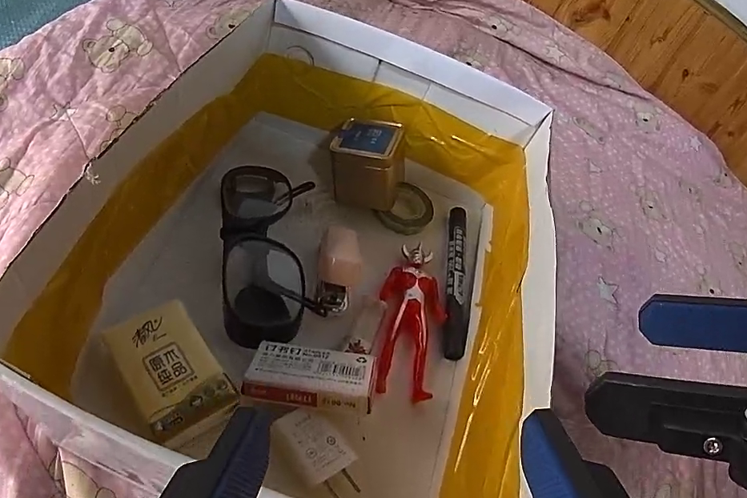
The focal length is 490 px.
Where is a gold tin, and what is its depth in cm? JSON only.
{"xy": [366, 162], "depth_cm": 34.0}
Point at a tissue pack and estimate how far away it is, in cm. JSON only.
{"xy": [166, 367], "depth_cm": 24.4}
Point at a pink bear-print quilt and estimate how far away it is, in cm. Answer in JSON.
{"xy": [649, 194], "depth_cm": 54.9}
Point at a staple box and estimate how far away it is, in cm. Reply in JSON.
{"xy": [310, 379], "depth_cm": 25.8}
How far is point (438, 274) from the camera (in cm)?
36.6
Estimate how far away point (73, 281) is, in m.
0.202
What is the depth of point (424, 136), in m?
0.377
